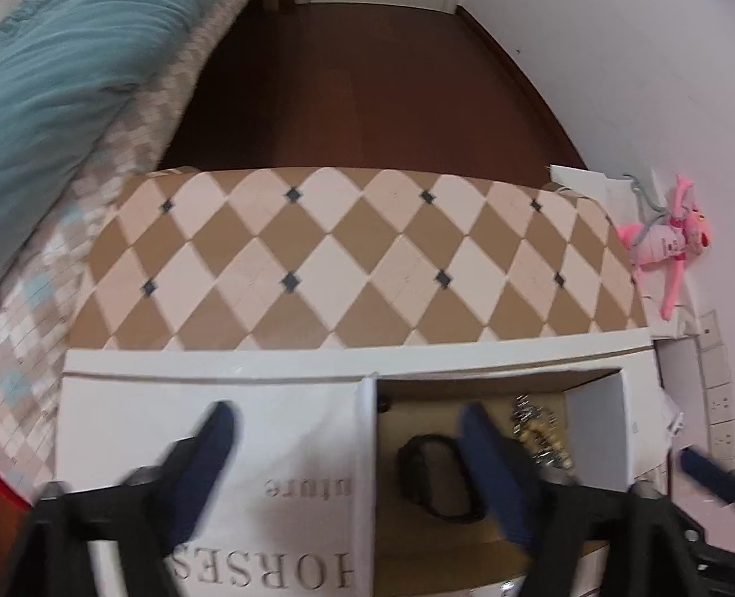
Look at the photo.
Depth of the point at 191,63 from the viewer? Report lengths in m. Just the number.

0.427

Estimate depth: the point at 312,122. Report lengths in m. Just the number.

0.978

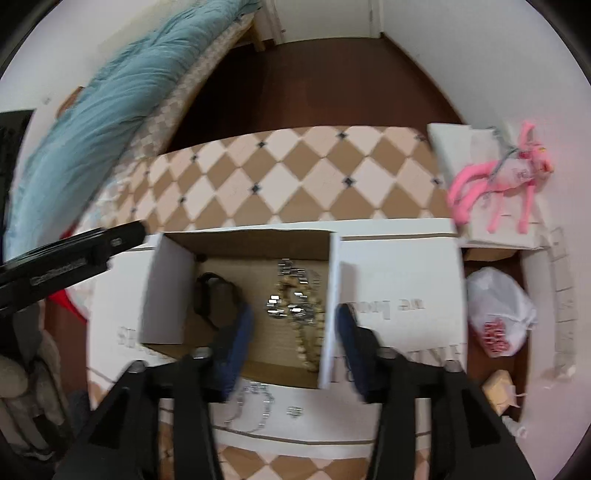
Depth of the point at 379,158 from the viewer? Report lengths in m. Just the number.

0.272

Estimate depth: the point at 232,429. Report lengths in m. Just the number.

0.194

